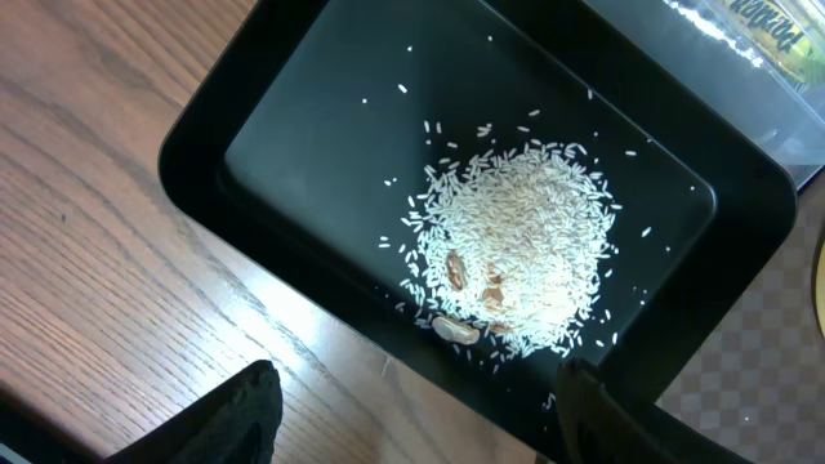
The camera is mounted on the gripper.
Input: is the black tray near (281,154) more right than the gripper fingers
(yes/no)
Output: No
Input: Say the depth of the black tray near (281,154). I need it in cm. Number only.
Output: 22.8
Input: Vertical offset of the black tray near (281,154) w.r.t. gripper axis, gripper frame. I need it in cm. Number only. Use signs: + is down.
Output: -1.1
